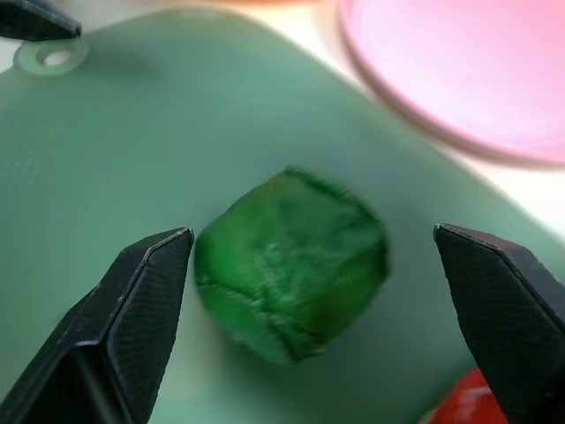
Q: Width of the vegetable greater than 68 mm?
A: Nope.
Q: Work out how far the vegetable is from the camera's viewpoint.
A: About 91 mm.
